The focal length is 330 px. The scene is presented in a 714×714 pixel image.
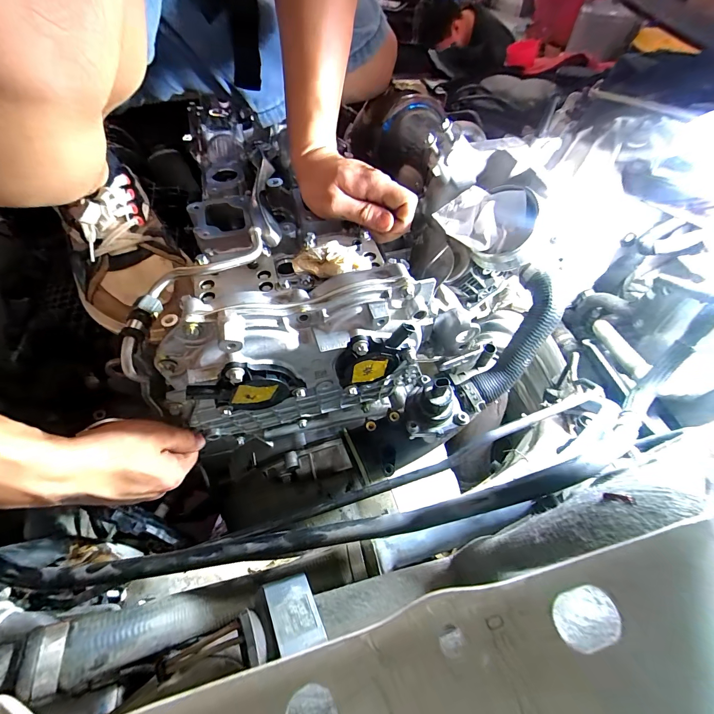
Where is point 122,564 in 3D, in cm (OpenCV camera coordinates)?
(-14.4, 12.7, 20.2)

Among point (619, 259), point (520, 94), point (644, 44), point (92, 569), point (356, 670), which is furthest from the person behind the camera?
point (644, 44)

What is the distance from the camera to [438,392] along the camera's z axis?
289 millimetres

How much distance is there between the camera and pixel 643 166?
0.409 meters

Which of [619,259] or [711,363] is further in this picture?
[619,259]

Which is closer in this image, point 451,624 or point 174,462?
point 451,624

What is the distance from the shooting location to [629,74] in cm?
36.1

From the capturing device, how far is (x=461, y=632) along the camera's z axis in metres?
0.070

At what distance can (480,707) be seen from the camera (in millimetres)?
63

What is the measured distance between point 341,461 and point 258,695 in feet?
1.205

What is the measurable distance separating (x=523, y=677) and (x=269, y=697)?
0.050 m

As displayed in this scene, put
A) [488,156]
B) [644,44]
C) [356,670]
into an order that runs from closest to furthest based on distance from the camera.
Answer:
1. [356,670]
2. [488,156]
3. [644,44]

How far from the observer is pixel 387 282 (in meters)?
0.256

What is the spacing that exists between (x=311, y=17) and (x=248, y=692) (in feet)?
1.328

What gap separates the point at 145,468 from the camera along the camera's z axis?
0.915 feet

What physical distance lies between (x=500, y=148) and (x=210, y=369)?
35.8cm

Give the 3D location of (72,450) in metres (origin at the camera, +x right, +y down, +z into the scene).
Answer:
(-0.210, 0.069, 0.243)

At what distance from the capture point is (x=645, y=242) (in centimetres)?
41.5

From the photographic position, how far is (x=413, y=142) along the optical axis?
432 mm

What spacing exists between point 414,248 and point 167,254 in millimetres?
282

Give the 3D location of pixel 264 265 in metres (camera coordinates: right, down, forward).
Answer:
(-0.083, -0.082, 0.293)

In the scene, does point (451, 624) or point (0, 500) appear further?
point (0, 500)

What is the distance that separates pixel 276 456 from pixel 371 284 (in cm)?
28.8
